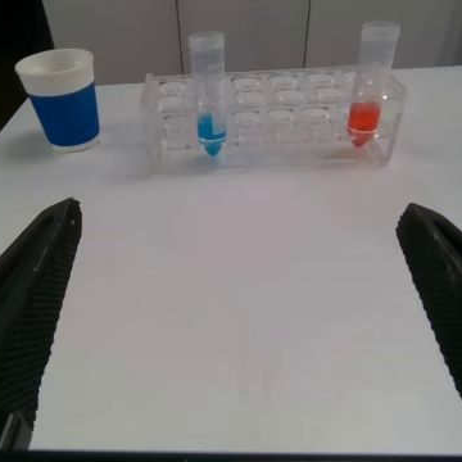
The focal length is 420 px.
1. the blue-sleeved paper cup, width
Side to side, the width of the blue-sleeved paper cup is about 6.3 cm.
